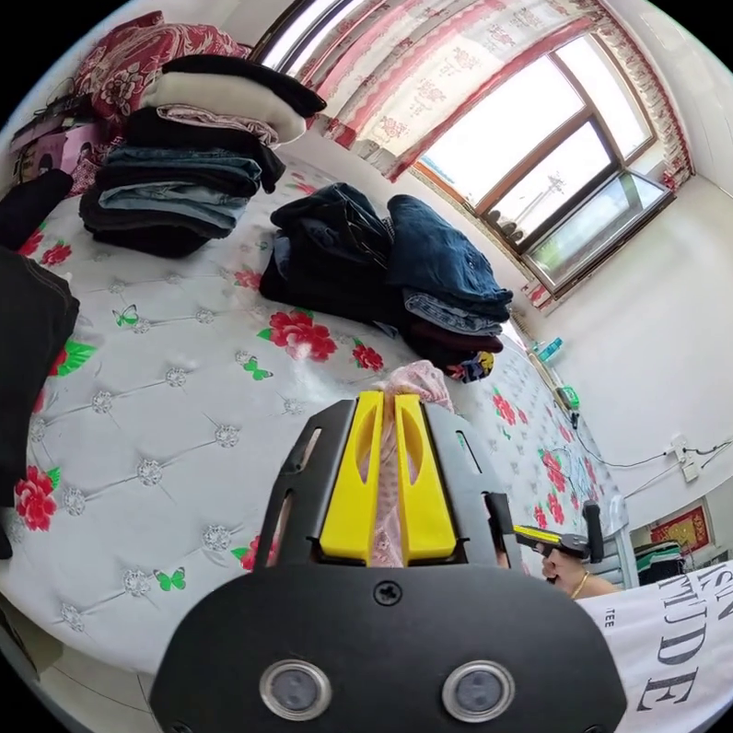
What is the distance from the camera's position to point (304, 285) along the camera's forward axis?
518 mm

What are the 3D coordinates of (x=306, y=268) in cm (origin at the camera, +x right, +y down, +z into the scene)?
(-12.6, -20.1, 51.3)

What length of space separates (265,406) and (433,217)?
1.773 ft

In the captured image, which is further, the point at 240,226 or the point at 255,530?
the point at 240,226

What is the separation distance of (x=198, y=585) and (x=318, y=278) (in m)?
0.535

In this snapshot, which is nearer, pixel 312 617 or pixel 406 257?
pixel 312 617

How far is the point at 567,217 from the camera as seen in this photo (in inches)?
58.04

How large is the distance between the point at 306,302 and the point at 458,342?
0.385 metres

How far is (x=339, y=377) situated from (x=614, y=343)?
1.925m

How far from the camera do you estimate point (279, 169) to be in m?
0.430

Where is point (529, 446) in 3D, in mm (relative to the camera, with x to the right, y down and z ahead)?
(557, 267, 755)

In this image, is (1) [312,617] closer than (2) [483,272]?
Yes

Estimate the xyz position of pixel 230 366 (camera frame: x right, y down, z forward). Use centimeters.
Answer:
(-21.2, -0.3, 38.0)

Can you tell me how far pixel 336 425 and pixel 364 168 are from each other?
1727 mm

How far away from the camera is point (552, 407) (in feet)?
3.955

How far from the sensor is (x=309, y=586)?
44 mm

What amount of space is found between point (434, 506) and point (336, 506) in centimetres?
2.9

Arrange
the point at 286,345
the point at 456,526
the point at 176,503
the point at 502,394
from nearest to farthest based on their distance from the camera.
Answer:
the point at 456,526
the point at 176,503
the point at 286,345
the point at 502,394

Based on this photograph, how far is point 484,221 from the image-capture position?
1.660 m

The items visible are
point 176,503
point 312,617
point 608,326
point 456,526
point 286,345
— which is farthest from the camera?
point 608,326

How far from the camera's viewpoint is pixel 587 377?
141.9 centimetres

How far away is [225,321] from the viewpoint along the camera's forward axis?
424mm

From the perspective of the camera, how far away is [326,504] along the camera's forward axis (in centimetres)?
6.9
